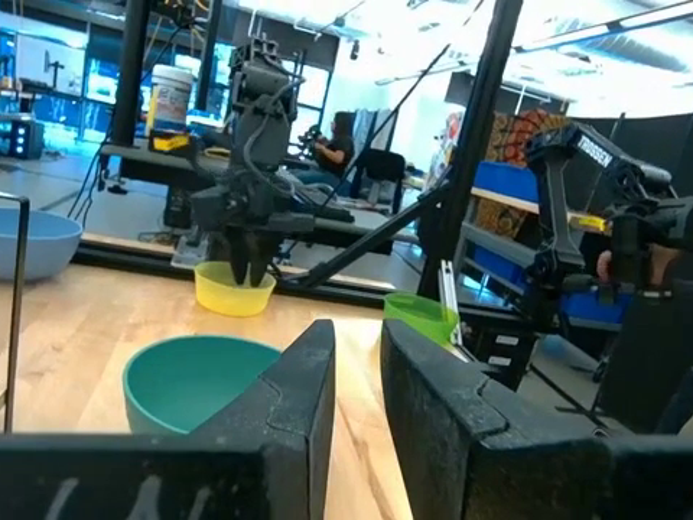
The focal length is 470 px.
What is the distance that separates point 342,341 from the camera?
65.3 cm

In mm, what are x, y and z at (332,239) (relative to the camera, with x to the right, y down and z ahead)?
(-35, -50, 1120)

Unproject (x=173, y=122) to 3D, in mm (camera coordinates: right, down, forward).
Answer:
(-456, -363, 1204)

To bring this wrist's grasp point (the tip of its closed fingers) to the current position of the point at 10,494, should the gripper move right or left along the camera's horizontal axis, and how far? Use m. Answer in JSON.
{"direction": "left", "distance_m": 0.028}

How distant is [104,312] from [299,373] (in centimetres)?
56.5

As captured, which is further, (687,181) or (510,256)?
(510,256)

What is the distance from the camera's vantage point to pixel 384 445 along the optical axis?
0.432 m

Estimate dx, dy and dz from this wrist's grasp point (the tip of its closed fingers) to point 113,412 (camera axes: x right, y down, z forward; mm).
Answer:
(-201, 109, 271)

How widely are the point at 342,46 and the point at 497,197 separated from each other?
104.56 inches

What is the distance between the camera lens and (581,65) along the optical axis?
14.674ft

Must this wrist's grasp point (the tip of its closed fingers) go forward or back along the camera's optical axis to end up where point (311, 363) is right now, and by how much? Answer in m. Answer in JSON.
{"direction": "back", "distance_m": 0.028}

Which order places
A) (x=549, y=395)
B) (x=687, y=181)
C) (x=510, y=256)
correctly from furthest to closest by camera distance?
(x=510, y=256)
(x=549, y=395)
(x=687, y=181)

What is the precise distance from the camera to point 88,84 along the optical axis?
4.401 m

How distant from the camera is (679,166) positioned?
220.4 cm

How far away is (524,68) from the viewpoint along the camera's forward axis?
456.6 cm

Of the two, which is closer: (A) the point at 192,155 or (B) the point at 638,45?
(A) the point at 192,155

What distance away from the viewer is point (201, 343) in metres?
0.399

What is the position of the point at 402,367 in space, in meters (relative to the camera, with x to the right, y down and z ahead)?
(0.010, 0.020, 0.088)

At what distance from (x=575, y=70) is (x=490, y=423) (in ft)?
17.134

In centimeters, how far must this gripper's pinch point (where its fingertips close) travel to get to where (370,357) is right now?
52.2

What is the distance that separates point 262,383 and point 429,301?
0.717 meters

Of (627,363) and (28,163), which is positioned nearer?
(627,363)

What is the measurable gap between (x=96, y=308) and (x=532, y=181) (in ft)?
8.938

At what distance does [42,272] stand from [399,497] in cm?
51.5

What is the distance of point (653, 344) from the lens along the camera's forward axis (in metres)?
2.194

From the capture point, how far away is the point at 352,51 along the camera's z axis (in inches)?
182.12

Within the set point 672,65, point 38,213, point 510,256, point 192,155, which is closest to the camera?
point 38,213
